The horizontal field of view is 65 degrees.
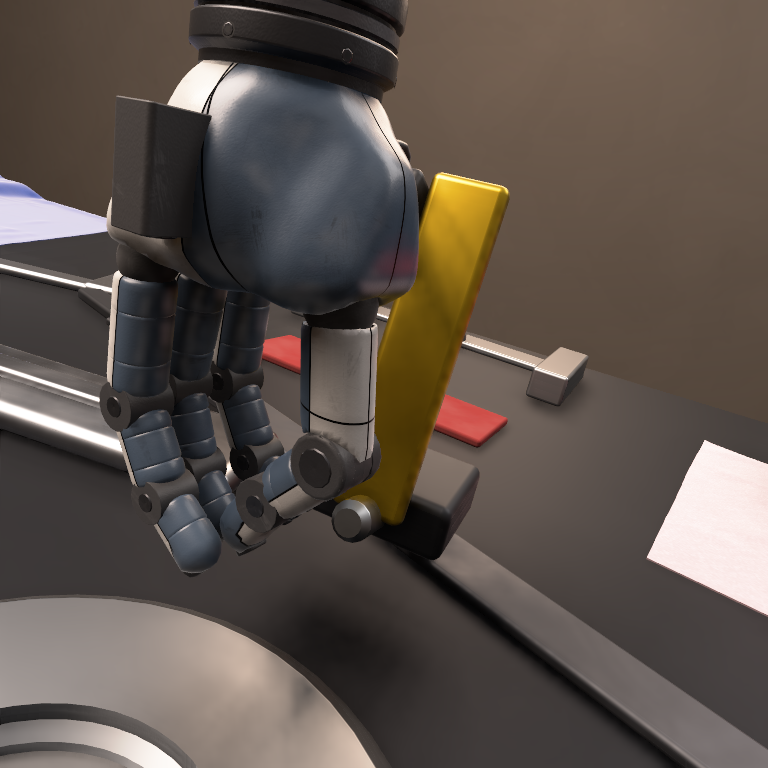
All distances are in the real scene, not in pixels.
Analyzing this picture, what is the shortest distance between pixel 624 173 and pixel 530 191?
26.6 centimetres

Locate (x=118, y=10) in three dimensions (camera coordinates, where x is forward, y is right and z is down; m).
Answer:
(2.247, -0.984, -1.384)

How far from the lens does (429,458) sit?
309 millimetres

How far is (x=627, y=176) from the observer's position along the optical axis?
1.73 meters

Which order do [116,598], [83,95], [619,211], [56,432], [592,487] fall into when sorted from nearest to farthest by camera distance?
[116,598], [56,432], [592,487], [619,211], [83,95]

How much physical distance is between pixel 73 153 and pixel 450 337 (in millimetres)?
2740

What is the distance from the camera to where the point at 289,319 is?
76.0 cm

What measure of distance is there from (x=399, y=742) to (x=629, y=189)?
180.1 cm

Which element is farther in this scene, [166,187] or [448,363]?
[448,363]

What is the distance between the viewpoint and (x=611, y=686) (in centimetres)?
26.9

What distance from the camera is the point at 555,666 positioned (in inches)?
11.00

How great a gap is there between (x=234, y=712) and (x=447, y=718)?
87 millimetres

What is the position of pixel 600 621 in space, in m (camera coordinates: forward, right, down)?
(0.324, 0.116, 0.127)

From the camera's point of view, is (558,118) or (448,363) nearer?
(448,363)

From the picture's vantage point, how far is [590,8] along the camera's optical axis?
1673 mm

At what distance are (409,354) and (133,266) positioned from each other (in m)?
0.12

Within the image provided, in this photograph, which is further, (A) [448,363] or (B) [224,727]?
(A) [448,363]

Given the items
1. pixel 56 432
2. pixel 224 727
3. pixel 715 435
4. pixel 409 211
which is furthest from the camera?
pixel 715 435

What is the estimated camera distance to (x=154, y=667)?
21.8 cm

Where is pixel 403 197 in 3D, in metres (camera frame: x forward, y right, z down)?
(0.166, 0.005, -0.051)

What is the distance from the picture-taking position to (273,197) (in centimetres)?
15.5

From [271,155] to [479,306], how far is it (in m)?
1.87

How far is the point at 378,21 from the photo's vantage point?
0.524 ft
